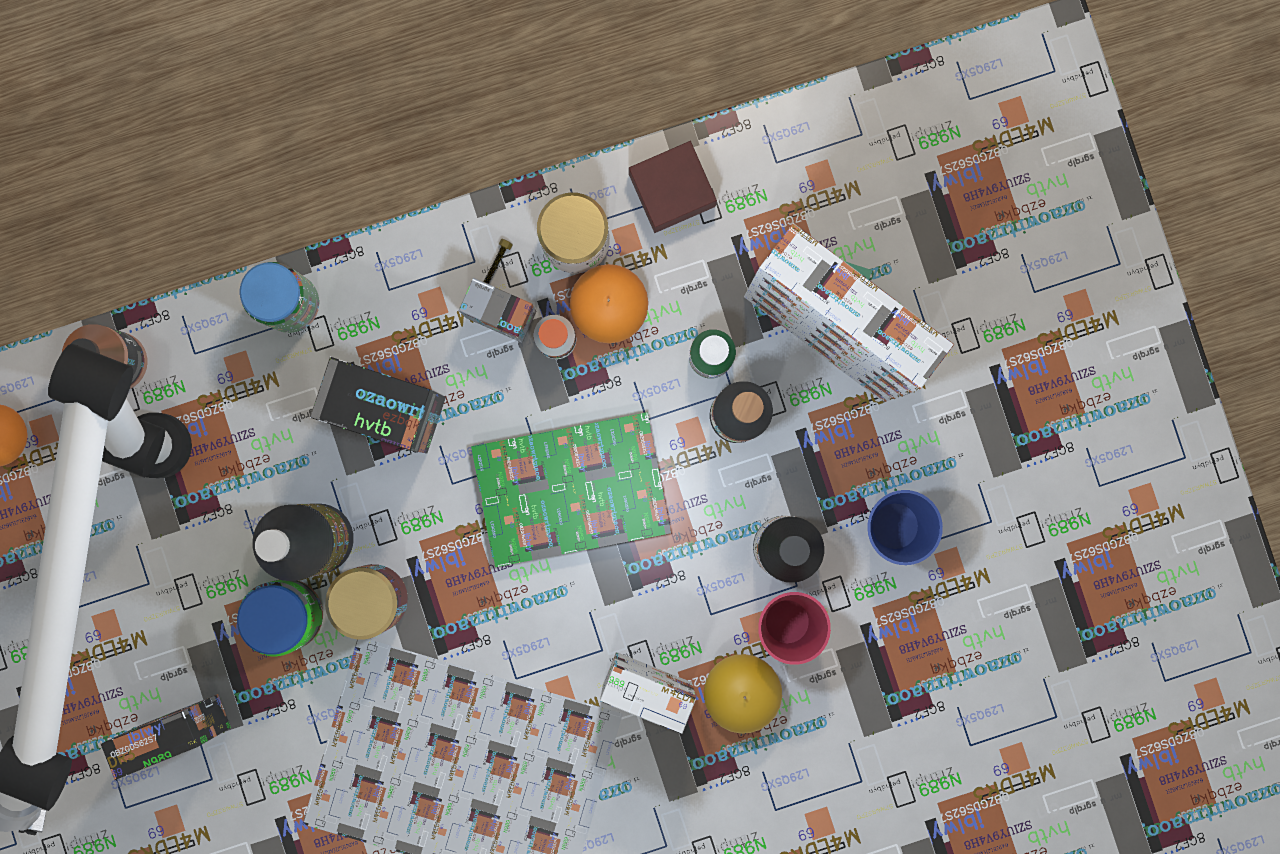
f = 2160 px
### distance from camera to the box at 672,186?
2.29 m or so.

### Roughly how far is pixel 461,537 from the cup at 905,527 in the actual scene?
roughly 0.48 m

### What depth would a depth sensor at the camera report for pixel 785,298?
Somewhere near 2.10 m.

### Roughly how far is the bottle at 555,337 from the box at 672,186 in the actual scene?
My estimate is 0.21 m.

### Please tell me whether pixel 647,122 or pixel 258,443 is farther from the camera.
Farther: pixel 647,122

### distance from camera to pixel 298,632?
Pixel 298,632 sits about 2.22 m away.

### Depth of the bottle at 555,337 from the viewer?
Looks like 2.25 m.

